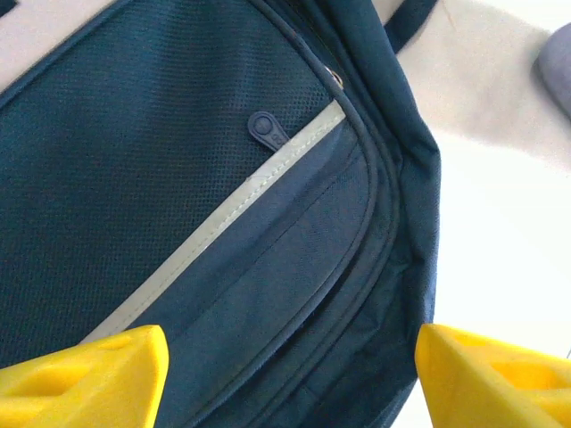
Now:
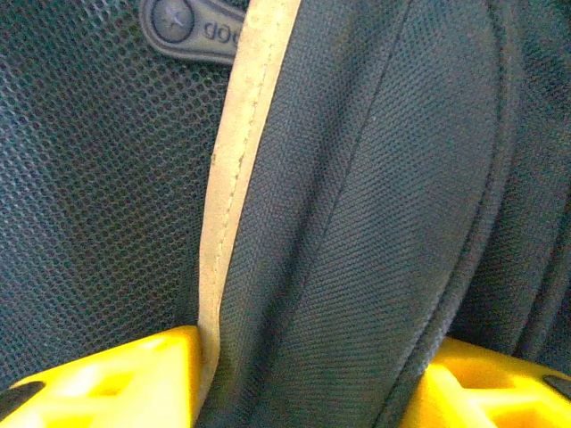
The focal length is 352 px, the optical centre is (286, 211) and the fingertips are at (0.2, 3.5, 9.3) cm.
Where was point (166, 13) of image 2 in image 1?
[261, 122]
